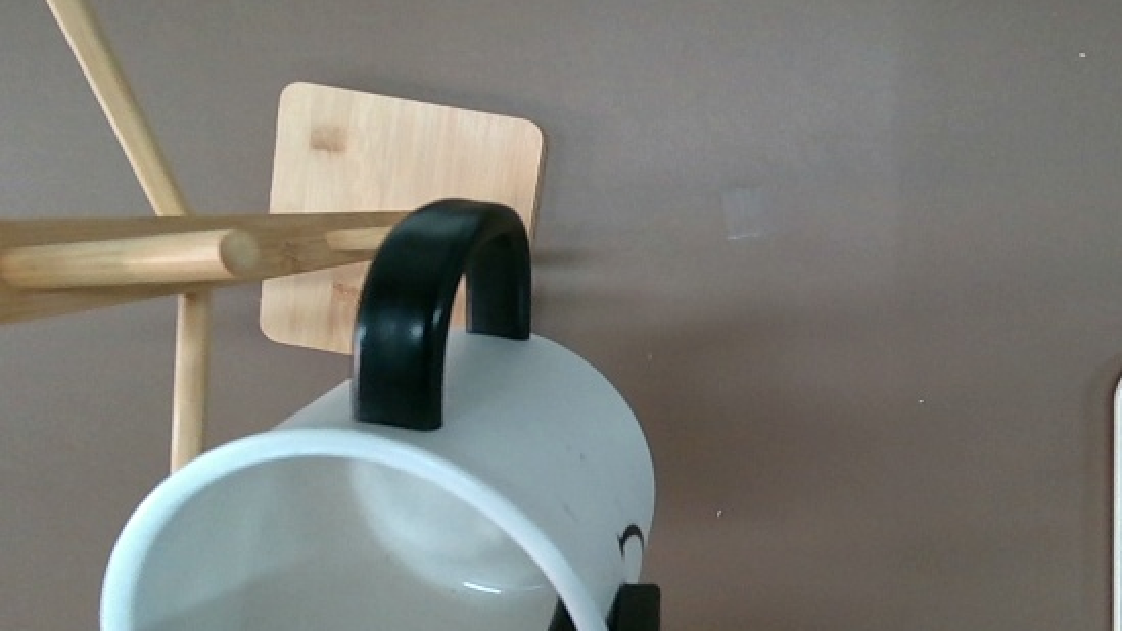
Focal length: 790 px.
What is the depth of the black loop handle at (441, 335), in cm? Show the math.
Actual size ≈ 4.1 cm
Edges: (438, 428), (447, 200)
Size in the image = √((447 - 438)² + (428 - 200)²) = 228 px
Distance from the camera = focal length · actual size / size in the image = 790 · 4.1 / 228 = 14.2 cm
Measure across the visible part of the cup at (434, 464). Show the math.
Actual size ≈ 9.9 cm
Edges: (118, 541), (634, 417)
Size in the image = √((634 - 118)² + (541 - 417)²) = 531 px
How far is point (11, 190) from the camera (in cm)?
49.4
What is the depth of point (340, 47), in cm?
47.3
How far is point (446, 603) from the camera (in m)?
0.210
